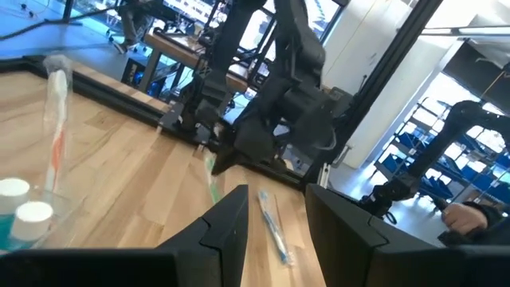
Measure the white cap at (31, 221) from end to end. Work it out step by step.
Real size ≈ 2.9 cm
Endpoints: (26, 240), (37, 202)
Size in pixels = √((37 - 26)² + (240 - 202)²) = 40 px
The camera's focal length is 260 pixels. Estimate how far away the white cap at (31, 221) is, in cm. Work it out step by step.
Depth = focal length · real size / size in pixels = 260 · 2.9 / 40 = 18.9 cm
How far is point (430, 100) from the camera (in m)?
4.354
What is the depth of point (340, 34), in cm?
407.6
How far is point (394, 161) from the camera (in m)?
4.299
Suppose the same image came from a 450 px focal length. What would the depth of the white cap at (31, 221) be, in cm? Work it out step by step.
Depth = focal length · real size / size in pixels = 450 · 2.9 / 40 = 32.6 cm
